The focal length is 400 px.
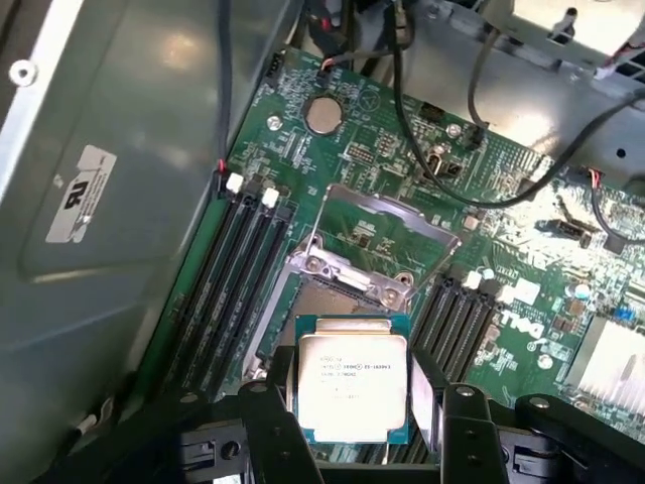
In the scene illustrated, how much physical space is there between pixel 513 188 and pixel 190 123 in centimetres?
17.6

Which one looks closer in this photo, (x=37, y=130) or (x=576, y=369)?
(x=37, y=130)

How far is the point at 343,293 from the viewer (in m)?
0.221

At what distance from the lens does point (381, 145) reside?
22.6 cm

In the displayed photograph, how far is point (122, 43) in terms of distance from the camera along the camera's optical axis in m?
0.107

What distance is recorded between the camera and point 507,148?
225 mm

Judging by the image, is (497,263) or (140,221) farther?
(497,263)

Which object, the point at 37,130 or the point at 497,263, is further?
the point at 497,263

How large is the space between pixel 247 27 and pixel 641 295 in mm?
257

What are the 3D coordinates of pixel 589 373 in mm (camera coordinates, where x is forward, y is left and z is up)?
(217, -148, -70)

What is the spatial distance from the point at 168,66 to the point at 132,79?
0.019 metres

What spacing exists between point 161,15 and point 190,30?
20 mm

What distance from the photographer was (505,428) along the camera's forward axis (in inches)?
3.78

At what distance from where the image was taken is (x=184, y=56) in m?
0.141

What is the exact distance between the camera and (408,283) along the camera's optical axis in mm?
226

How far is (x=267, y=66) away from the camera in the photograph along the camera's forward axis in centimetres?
22.1

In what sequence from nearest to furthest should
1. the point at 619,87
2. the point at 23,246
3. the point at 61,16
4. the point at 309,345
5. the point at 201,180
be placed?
1. the point at 61,16
2. the point at 23,246
3. the point at 309,345
4. the point at 201,180
5. the point at 619,87

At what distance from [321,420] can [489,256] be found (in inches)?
5.57

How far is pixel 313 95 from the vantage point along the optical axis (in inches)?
8.86

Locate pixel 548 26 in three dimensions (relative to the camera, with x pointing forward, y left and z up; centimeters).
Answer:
(14.1, -8.2, 7.9)

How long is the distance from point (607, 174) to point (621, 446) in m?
0.211

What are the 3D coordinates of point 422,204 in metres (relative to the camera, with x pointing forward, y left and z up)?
(0.226, -0.057, 0.024)

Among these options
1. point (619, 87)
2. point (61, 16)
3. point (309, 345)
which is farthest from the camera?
point (619, 87)
